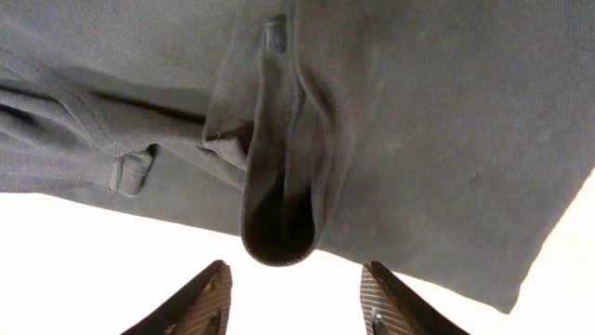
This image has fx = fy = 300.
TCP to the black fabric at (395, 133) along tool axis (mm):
64
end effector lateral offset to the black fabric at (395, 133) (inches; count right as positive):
2
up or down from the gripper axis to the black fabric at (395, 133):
up
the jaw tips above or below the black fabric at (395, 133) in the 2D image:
below
